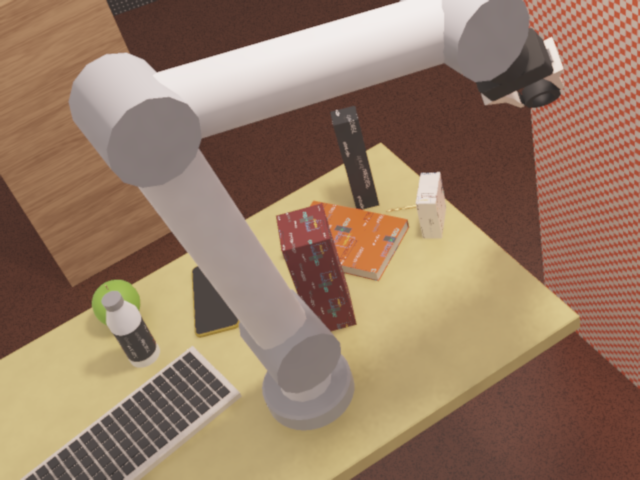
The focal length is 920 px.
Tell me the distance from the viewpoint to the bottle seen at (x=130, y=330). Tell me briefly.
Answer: Somewhere near 138 cm.
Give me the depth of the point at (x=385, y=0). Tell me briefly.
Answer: About 343 cm.
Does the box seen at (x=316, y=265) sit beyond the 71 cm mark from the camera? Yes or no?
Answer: Yes.
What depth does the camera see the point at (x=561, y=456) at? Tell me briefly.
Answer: It's roughly 201 cm from the lens.
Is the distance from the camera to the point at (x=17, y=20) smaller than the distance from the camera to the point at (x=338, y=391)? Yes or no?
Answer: No.
